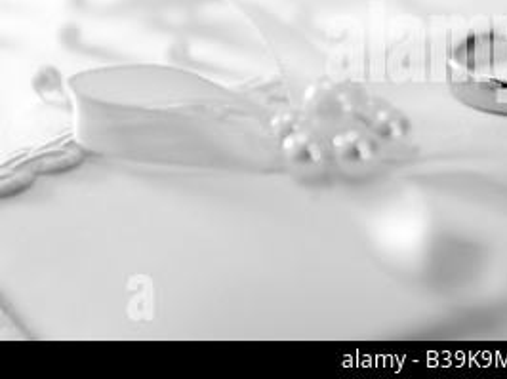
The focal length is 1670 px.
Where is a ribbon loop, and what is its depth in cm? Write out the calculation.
Location: (170, 119)
Edges: (73, 99), (277, 141)
Span in the image = √((277 − 73)² + (141 − 99)²) = 208 px
Actual span ≈ 2.7 cm
Depth = focal length × actual span ÷ span in the image = 1670 × 2.7 ÷ 208 = 21.7 cm
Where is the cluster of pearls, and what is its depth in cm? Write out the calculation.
Location: (342, 134)
Edges: (277, 134), (410, 130)
Span in the image = √((410 − 277)² + (134 − 130)²) = 133 px
Actual span ≈ 1.7 cm
Depth = focal length × actual span ÷ span in the image = 1670 × 1.7 ÷ 133 = 21.3 cm
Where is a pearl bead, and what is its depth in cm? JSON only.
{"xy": [304, 157], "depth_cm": 21.2}
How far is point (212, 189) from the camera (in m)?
0.215
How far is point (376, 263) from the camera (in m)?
0.202
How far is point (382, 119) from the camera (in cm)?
21.6
